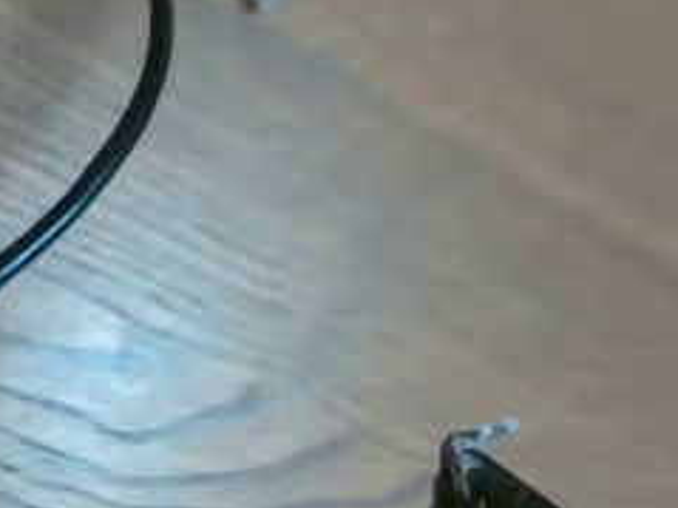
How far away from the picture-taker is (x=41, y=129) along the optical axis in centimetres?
21.3

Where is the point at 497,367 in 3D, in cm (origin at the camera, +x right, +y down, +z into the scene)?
(4.3, 3.2, 28.0)

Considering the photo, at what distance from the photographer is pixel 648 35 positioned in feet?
1.056

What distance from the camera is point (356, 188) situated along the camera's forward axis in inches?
10.19

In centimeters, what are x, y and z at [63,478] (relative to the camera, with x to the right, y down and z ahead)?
(-6.4, 5.2, 21.2)

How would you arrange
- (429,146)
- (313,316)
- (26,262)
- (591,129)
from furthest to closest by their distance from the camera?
(591,129) → (429,146) → (313,316) → (26,262)

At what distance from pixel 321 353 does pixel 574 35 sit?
135 mm

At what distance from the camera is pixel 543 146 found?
29.5cm

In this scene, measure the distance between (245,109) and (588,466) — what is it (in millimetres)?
148

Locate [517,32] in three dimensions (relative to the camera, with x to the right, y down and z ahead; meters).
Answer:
(0.054, -0.068, 0.293)

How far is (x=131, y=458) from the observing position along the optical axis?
22.1cm

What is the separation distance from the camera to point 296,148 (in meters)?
0.250

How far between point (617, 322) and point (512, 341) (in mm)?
41

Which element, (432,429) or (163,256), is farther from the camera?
(432,429)

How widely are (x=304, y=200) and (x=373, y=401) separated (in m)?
0.057

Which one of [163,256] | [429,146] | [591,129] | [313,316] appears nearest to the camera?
[163,256]

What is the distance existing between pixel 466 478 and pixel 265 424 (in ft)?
0.498

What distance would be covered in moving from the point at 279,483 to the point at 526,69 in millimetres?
145

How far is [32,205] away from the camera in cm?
21.1

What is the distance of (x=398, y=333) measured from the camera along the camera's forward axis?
26.3cm

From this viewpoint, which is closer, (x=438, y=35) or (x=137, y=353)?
(x=137, y=353)

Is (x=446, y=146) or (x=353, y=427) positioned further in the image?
(x=446, y=146)

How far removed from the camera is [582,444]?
295 mm
